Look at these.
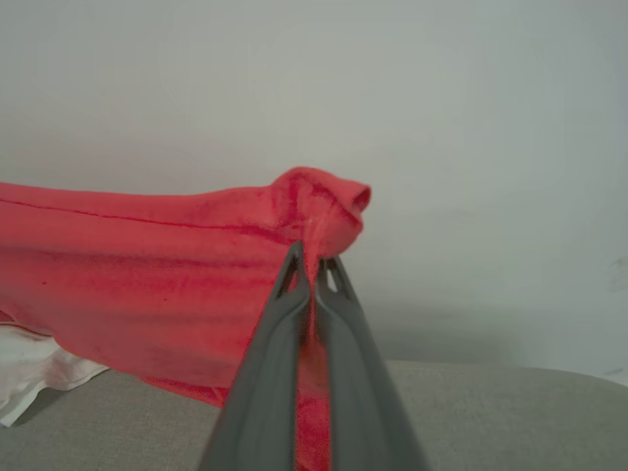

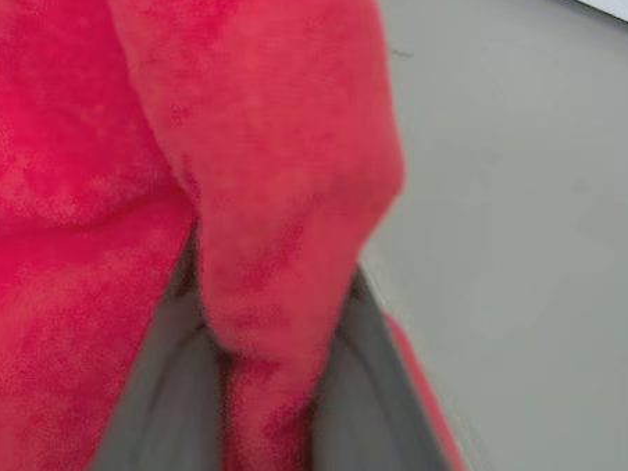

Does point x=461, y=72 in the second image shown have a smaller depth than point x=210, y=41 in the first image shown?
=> nope
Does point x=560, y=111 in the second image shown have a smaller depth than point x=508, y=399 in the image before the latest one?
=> nope
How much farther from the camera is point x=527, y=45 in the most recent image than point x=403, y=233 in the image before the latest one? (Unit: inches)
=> 16.9 in
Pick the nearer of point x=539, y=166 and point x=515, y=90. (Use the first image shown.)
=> point x=515, y=90
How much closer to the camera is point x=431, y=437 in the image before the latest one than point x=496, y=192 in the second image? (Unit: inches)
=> 18.3 in
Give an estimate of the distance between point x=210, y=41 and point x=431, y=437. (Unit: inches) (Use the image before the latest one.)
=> 13.5 in
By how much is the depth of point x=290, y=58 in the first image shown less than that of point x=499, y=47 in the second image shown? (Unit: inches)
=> 20.8 in
